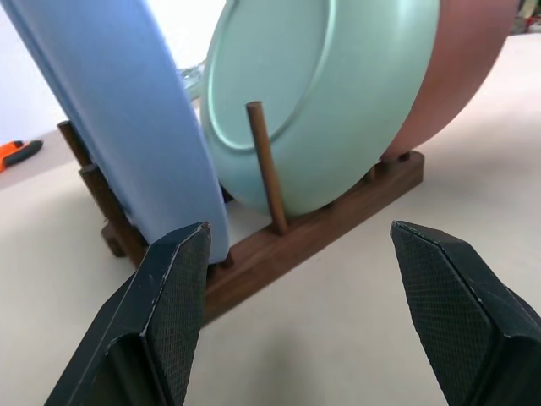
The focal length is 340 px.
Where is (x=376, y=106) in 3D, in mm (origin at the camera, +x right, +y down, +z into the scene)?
(50, -46, 155)

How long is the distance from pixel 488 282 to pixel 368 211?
15.7 cm

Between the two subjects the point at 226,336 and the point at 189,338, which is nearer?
the point at 189,338

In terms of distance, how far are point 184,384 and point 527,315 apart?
7.1 cm

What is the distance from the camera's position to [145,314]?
0.060 m

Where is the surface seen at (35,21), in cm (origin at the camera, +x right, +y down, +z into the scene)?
(-7.3, -5.7, 10.2)

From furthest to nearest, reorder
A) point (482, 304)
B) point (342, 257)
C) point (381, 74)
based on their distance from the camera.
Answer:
point (342, 257) → point (381, 74) → point (482, 304)

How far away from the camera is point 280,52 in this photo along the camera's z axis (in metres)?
0.196

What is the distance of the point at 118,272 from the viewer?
221 mm

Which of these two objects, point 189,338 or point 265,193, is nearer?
point 189,338

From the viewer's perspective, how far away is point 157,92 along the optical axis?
0.332ft

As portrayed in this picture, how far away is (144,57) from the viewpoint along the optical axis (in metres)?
0.096

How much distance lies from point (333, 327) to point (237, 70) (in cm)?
18.3

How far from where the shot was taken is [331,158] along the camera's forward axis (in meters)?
0.172

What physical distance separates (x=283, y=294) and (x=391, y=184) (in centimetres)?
10.9

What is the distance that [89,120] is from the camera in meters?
0.114

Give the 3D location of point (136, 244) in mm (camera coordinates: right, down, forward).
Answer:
(-72, 21, 179)

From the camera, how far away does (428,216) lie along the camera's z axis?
21.0 cm

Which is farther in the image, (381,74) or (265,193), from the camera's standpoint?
(265,193)

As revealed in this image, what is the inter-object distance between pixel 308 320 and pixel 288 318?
0.034 feet

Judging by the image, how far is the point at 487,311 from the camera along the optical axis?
0.199 feet

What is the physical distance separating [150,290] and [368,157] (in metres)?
0.137

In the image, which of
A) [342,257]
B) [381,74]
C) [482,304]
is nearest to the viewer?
[482,304]
